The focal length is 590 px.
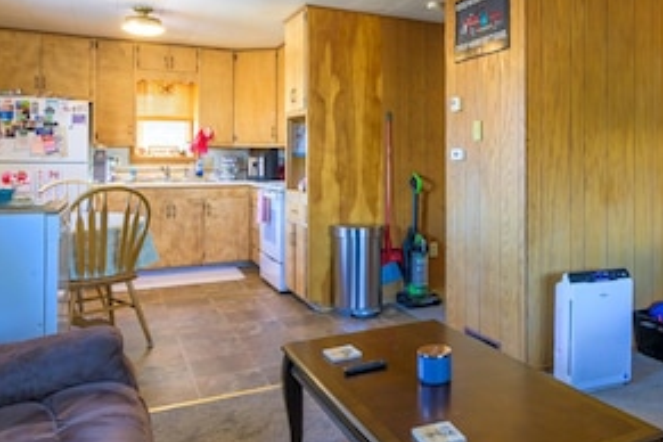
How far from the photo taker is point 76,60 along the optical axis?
6.44 meters

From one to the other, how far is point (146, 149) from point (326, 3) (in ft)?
10.7

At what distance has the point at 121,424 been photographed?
1935 millimetres

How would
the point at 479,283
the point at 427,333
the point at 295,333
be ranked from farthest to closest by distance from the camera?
the point at 295,333 > the point at 479,283 > the point at 427,333

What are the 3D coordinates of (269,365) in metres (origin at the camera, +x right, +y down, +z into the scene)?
(-0.30, 0.81, 3.74)

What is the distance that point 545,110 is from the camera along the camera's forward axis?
3131 mm

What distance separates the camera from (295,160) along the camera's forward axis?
538 cm

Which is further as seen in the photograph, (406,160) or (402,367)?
(406,160)

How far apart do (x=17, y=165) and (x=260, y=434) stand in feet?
14.2

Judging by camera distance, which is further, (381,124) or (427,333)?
(381,124)

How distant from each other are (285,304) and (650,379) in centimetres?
292

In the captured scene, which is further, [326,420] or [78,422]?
[326,420]

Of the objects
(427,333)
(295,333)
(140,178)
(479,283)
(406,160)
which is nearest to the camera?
(427,333)

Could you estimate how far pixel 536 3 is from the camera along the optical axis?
9.96 feet

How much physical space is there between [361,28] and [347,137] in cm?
95

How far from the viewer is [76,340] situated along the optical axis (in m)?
2.28

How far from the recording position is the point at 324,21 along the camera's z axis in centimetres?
477

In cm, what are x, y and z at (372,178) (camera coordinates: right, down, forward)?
(39, -39, 506)

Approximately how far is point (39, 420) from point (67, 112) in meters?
4.72

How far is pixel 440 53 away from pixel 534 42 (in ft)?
7.14

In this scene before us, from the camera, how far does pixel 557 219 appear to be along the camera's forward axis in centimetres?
324

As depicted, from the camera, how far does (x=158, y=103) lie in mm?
7025

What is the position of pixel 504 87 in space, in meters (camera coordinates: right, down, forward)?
(1.03, -0.79, 3.27)
